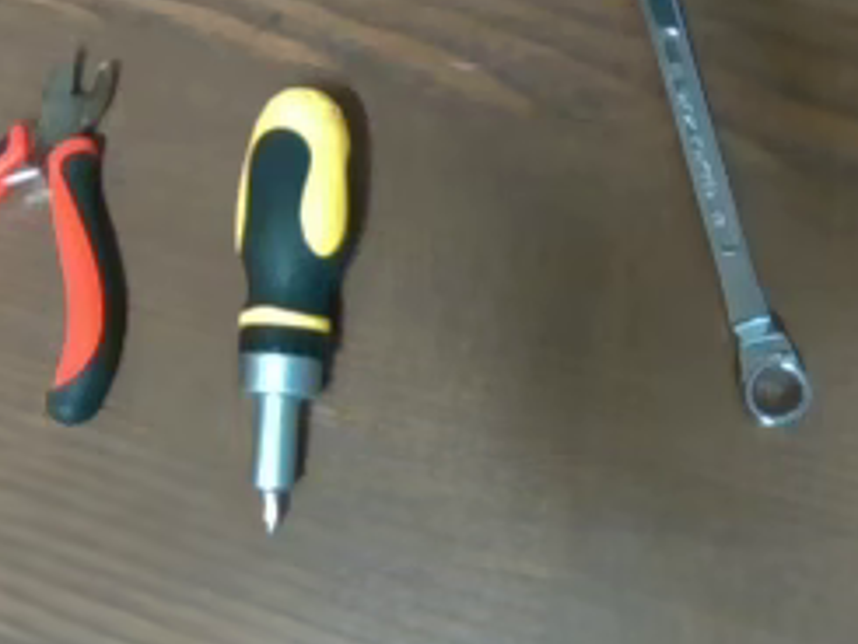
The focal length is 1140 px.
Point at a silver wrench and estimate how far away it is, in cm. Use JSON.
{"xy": [775, 383], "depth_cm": 32.0}
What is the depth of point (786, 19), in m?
0.339
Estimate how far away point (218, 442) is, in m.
0.320
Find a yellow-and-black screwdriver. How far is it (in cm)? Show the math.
Pixel: (292, 197)
Edges: (292, 89), (292, 488)
Apparent size = 488 - 89 = 399 px
True size: about 10.8 cm
Distance = focal length * true size / apparent size = 1140 * 10.8 / 399 = 30.9 cm
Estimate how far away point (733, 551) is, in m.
0.313
